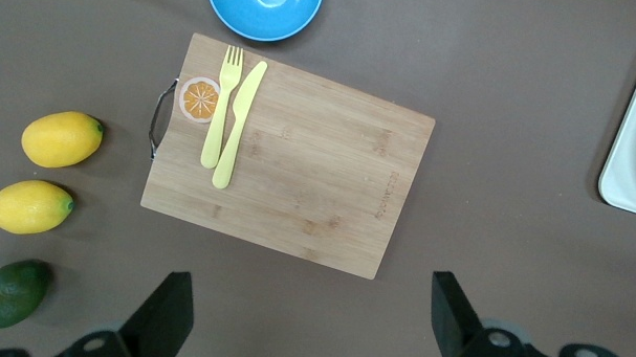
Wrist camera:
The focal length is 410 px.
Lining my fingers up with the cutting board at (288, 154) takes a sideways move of 56 mm left.
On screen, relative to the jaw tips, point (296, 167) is higher.
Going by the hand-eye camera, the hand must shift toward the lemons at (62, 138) up.
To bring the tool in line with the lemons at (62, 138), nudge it left.
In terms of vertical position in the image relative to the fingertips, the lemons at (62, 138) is further up.
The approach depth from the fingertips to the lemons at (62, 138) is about 316 mm.
